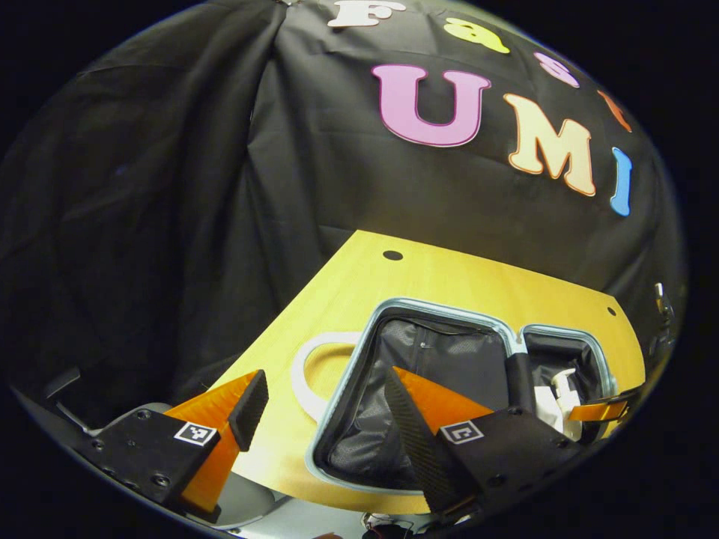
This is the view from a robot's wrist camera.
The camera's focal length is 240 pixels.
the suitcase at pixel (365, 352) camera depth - 10.7 inches
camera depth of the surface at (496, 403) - 8.4 inches
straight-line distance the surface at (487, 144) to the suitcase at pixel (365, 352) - 24.7 inches
